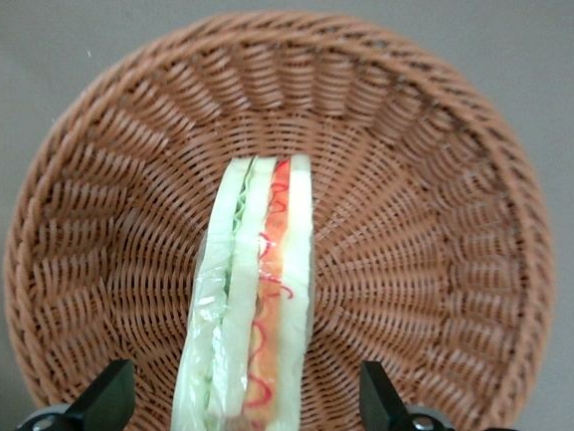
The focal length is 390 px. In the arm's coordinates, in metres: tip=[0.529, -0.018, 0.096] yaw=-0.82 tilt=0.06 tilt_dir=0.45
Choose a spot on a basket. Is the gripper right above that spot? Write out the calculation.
Basket: at (435, 200)
Spot straight below the gripper: (249, 367)
Error right in the picture ≈ 0.113 m
Error up in the picture ≈ 0.070 m
Picture right, in the arm's axes = (cos(yaw), sin(yaw)) = (cos(-0.82), sin(-0.82)) = (0.682, -0.731)
Picture up, in the arm's axes = (-sin(yaw), cos(yaw)) = (0.731, 0.682)
Move = error right × picture right + error up × picture up = 0.113 × (0.682, -0.731) + 0.070 × (0.731, 0.682) = (0.128, -0.035) m
New position = tip + move = (0.529, -0.018) + (0.128, -0.035) = (0.657, -0.053) m
Length of the move = √(0.128² + (-0.035)²) = 0.133 m
Lined up (within 0.02 m)? 0.133 ≥ 0.02, so no
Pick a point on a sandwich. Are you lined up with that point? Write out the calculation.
Sandwich: at (250, 308)
Spot straight below the gripper: (249, 367)
Error right in the picture ≈ 0.002 m
Error up in the picture ≈ 0.027 m
Picture right, in the arm's axes = (cos(yaw), sin(yaw)) = (cos(-0.82), sin(-0.82)) = (0.682, -0.731)
Picture up, in the arm's axes = (-sin(yaw), cos(yaw)) = (0.731, 0.682)
Move = error right × picture right + error up × picture up = 0.002 × (0.682, -0.731) + 0.027 × (0.731, 0.682) = (0.021, 0.017) m
New position = tip + move = (0.529, -0.018) + (0.021, 0.017) = (0.550, -0.001) m
Length of the move = √(0.021² + 0.017²) = 0.027 m
Lined up (within 0.02 m)? 0.027 ≥ 0.02, so no
